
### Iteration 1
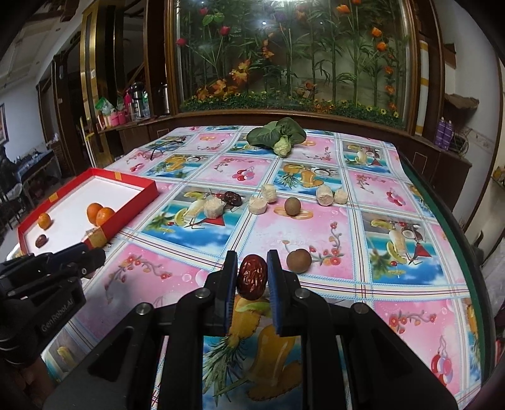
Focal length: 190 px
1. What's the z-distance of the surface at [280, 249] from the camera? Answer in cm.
About 20.8 cm.
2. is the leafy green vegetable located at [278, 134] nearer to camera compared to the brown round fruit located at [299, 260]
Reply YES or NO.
NO.
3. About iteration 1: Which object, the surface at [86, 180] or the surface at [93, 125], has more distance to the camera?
The surface at [93, 125].

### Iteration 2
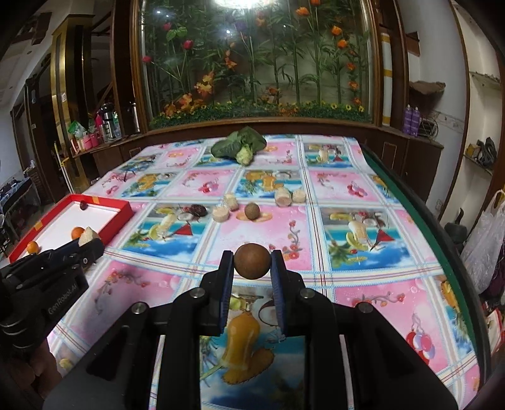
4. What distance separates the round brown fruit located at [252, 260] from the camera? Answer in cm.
About 10.2 cm.
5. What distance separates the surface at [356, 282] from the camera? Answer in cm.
About 17.7 cm.
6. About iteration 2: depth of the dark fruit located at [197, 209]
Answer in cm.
About 28.9 cm.
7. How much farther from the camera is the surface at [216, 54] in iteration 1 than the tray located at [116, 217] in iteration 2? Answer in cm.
80.4 cm.
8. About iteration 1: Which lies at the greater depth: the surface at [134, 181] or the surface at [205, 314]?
The surface at [134, 181].
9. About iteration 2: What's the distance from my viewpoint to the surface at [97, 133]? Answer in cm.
About 133.0 cm.
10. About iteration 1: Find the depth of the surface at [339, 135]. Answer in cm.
About 48.5 cm.
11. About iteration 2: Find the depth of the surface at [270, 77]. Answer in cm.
About 110.9 cm.
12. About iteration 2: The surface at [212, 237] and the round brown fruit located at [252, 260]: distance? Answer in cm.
About 16.3 cm.
